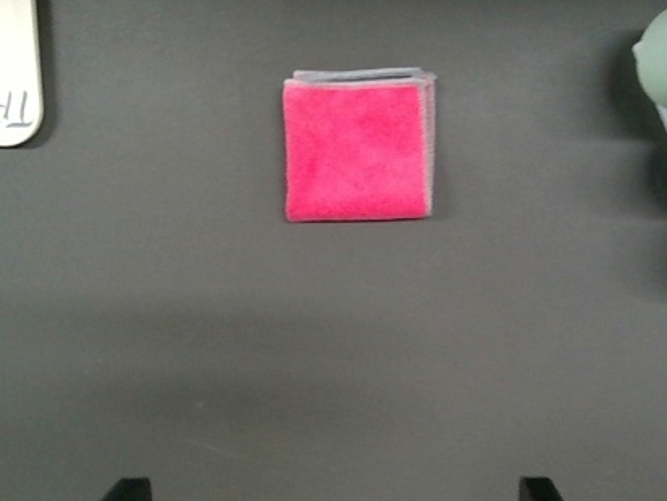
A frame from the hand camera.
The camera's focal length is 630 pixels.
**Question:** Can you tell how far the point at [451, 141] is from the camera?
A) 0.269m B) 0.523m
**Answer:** B)

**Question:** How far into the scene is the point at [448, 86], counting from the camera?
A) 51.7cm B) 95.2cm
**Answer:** A)

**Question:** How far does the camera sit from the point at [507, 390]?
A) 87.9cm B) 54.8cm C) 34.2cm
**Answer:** B)

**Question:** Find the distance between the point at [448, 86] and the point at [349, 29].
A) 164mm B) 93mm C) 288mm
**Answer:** B)

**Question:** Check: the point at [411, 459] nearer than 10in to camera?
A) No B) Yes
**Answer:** A)

